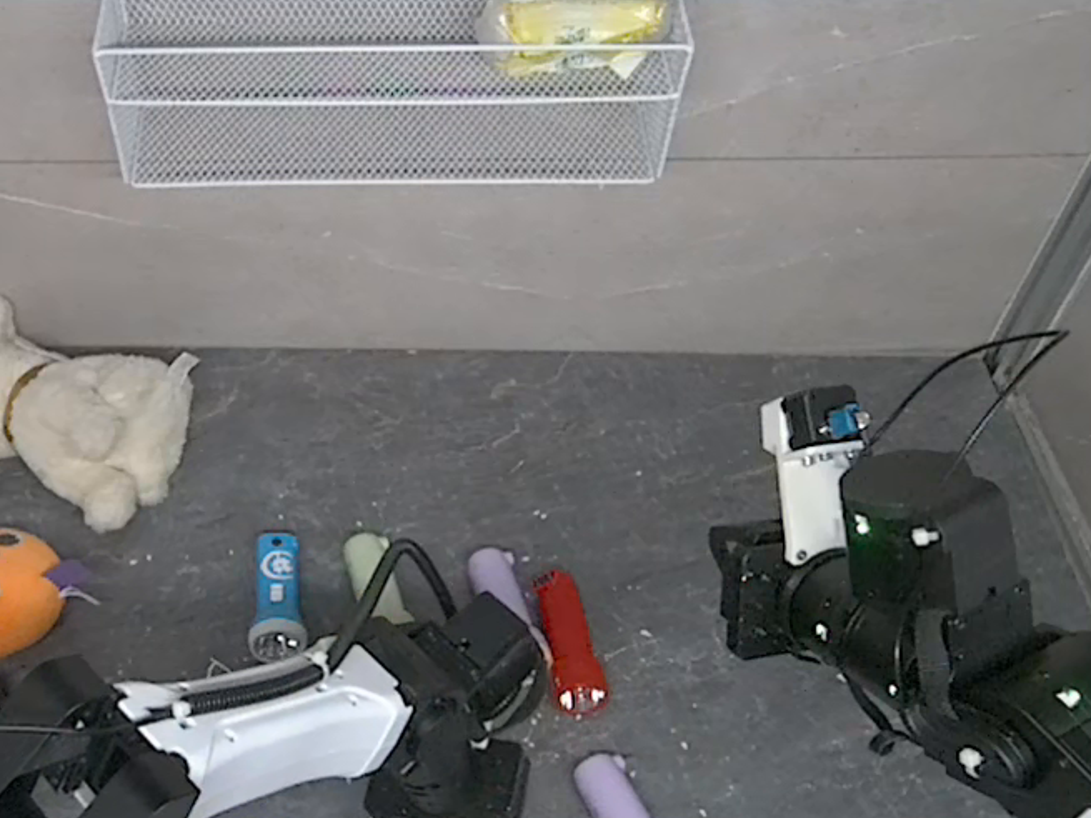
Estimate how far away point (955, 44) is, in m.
1.003
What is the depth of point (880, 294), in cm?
120.8
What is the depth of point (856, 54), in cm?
101.2
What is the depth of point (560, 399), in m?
1.210
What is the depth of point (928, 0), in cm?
98.7
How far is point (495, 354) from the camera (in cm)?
124.1
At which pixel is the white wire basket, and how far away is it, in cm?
(477, 72), 91.8 cm
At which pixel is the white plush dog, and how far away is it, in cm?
(109, 432), 104.4 cm
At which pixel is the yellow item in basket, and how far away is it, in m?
(560, 30), 0.861 m
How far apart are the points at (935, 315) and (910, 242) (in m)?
0.116
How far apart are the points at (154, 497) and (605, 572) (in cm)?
41.2
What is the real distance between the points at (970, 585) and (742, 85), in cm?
62.9
